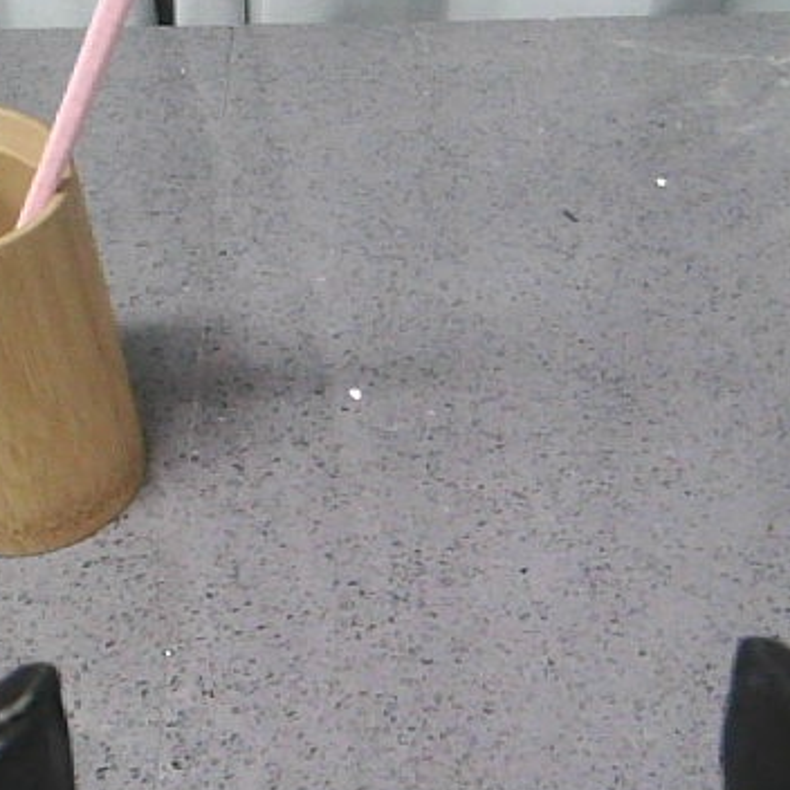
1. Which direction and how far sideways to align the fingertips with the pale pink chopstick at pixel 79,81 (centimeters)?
left: 8.4
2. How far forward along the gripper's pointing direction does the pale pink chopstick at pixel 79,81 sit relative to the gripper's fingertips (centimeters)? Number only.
20.0
